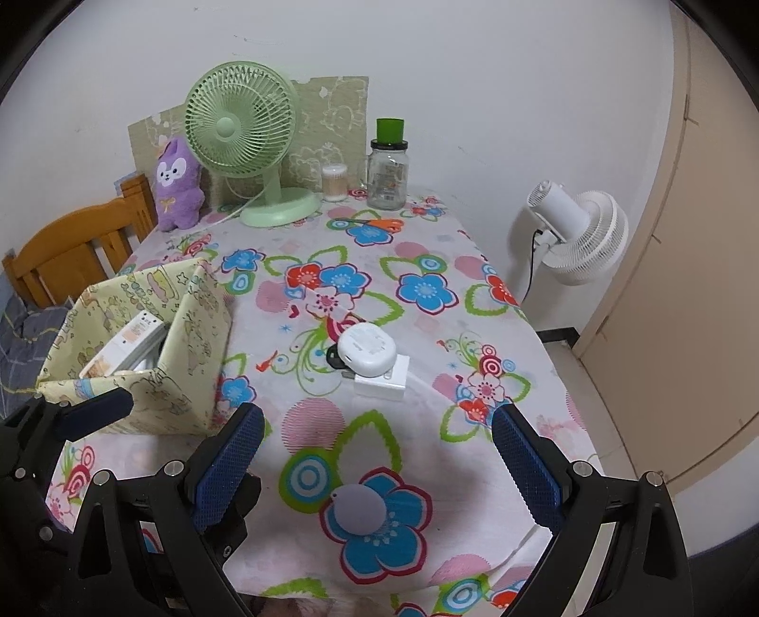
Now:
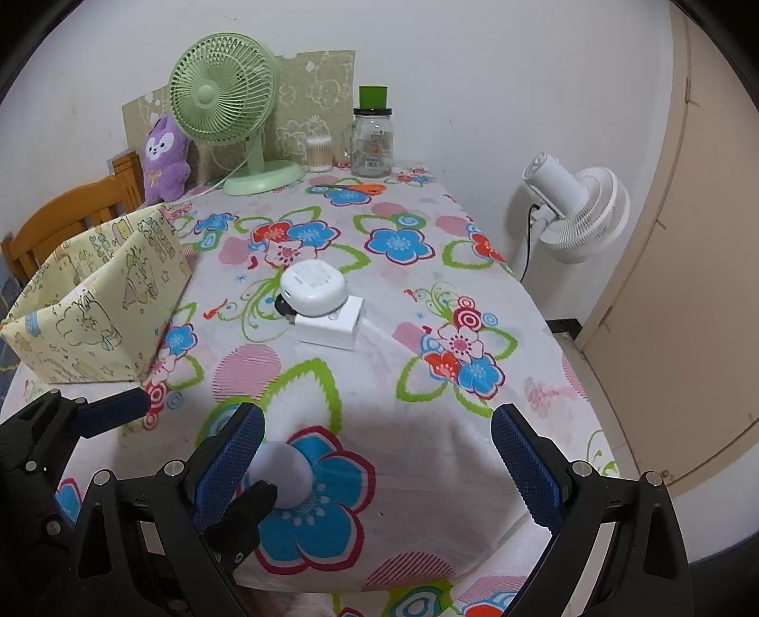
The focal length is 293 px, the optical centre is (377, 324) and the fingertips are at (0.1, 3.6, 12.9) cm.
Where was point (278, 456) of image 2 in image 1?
[356, 495]
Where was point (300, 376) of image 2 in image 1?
[363, 427]
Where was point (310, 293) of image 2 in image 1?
[369, 359]
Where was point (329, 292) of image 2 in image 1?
[386, 358]
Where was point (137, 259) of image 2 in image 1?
[193, 323]
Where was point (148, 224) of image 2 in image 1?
[196, 283]
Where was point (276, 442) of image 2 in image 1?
[351, 483]
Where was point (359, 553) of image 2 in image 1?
[424, 560]
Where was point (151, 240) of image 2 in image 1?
[200, 300]
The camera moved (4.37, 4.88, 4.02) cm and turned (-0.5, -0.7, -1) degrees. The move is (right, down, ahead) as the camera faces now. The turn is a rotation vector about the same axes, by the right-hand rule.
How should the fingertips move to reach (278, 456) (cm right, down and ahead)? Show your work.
In image 1: (356, 495)
Lens distortion: too large to triangulate
Depth by eye: about 15.5 cm
Right of the camera: about -5.9 cm
Down from the camera: about 7.9 cm
Offset = (right, down, depth) - fingertips = (-5.9, 7.9, 15.5) - (0.1, 3.6, 12.9) = (-6.0, 4.3, 2.6) cm
Would the fingertips close on that exact spot? no
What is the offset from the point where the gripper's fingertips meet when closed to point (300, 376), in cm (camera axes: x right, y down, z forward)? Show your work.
In image 1: (363, 427)
Lens distortion: small
With the camera's turn undone = (363, 427) rotated by (0.5, 0.7, 1) degrees = (365, 424)
Parallax in x = 365 - 300 = 65 px
Pixels from centre = 365 - 377 = -12 px
Depth = (focal length * move right - pixels from centre * move ahead) / parallax = (293 * 4.37 - (-12) * 4.02) / 65 = (1280.41 - (-48.24)) / 65 = 1328.65 / 65 = 20.4 cm
Right of the camera: about -5.6 cm
Down from the camera: about 3.7 cm
Offset = (right, down, depth) - fingertips = (-5.6, 3.7, 20.4) - (0.1, 3.6, 12.9) = (-5.7, 0.1, 7.5) cm
Would the fingertips close on that exact spot? no
